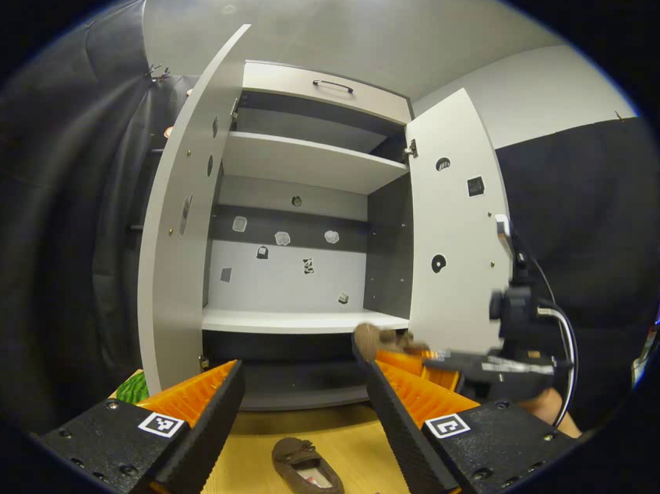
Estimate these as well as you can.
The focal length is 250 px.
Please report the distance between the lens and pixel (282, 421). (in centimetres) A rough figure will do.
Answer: Pixel (282, 421) sits about 47cm away.
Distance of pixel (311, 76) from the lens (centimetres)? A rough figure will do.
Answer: Roughly 53cm.
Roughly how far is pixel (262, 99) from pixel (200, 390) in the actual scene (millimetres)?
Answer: Somewhere around 674mm.
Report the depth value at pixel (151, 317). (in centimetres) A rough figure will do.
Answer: I'd estimate 16cm.
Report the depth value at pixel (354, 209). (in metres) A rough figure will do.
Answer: Approximately 0.80m.
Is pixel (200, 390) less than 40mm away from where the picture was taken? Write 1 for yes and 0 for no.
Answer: 0
